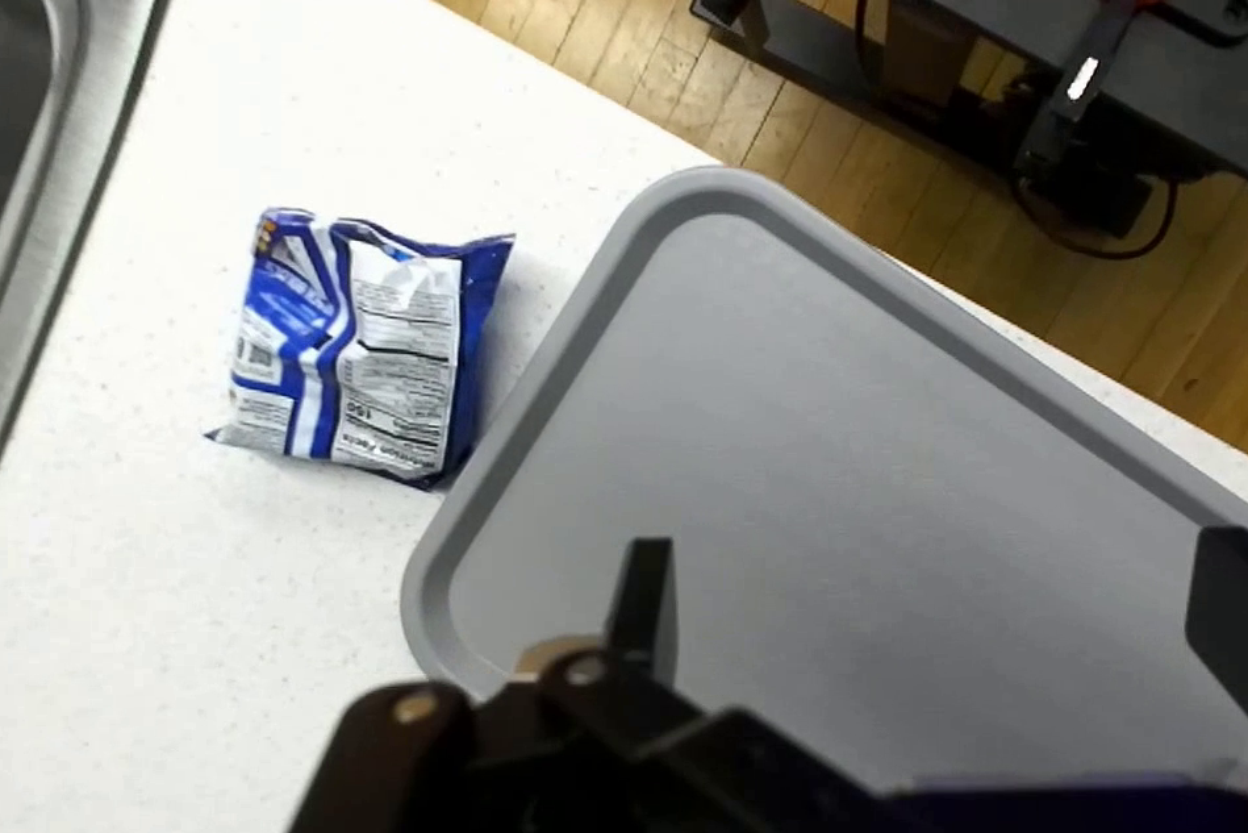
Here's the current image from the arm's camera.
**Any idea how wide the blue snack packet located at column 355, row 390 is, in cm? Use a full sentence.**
The width across the blue snack packet located at column 355, row 390 works out to 11.3 centimetres.

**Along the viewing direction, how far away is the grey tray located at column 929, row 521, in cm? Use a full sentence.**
Along the camera's viewing axis, the grey tray located at column 929, row 521 is 46.6 centimetres out.

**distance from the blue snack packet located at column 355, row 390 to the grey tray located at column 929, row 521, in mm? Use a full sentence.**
The Euclidean distance from the blue snack packet located at column 355, row 390 to the grey tray located at column 929, row 521 measures 277 millimetres.

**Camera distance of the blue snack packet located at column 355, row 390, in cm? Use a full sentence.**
Looking through the camera, the blue snack packet located at column 355, row 390 is about 44.2 centimetres away.

